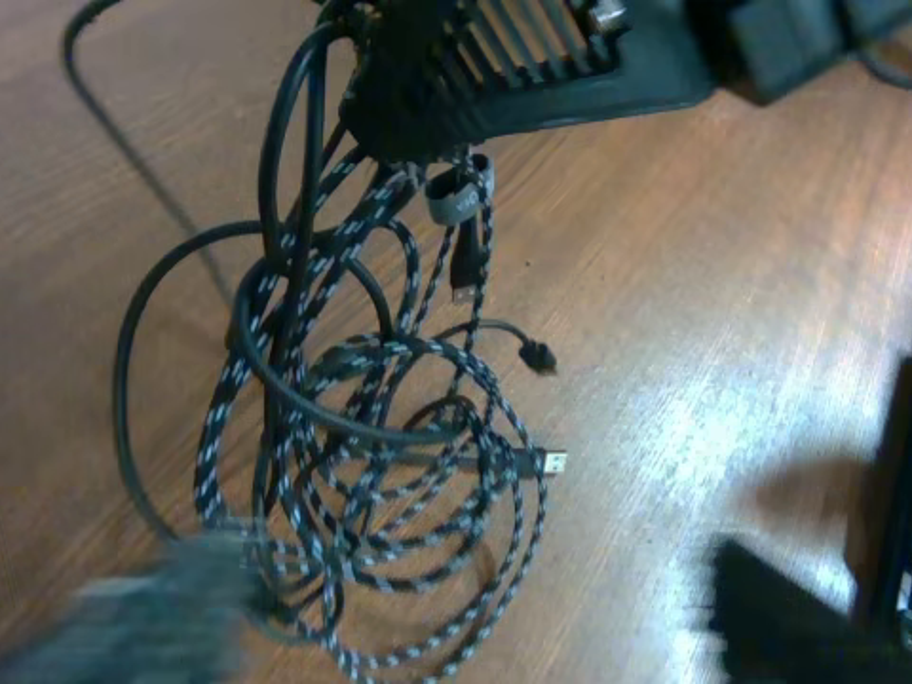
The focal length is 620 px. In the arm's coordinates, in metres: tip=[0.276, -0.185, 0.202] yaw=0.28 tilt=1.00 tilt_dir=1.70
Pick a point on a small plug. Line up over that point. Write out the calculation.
Small plug: at (540, 360)
Going straight down, the gripper lands at: (366, 648)
Gap right in the picture ≈ 0.089 m
Gap up in the picture ≈ 0.160 m
Picture right, in the arm's axes = (cos(yaw), sin(yaw)) = (cos(0.28), sin(0.28)) = (0.961, 0.276)
Picture up, in the arm's axes = (-sin(yaw), cos(yaw)) = (-0.276, 0.961)
Move = gap right × picture right + gap up × picture up = 0.089 × (0.961, 0.276) + 0.160 × (-0.276, 0.961) = (0.041, 0.178) m
Target = tip + move = (0.276, -0.185) + (0.041, 0.178) = (0.317, -0.007) m
Length of the move = √(0.041² + 0.178²) = 0.183 m
Already lined up (within 0.02 m)? 0.183 ≥ 0.02, so no
